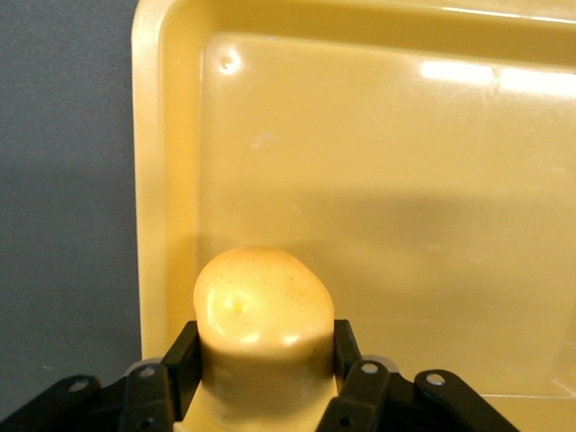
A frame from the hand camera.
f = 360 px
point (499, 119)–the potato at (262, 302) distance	6.5 inches
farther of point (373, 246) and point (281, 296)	point (373, 246)
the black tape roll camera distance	no black tape roll visible
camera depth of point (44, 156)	7.6 inches
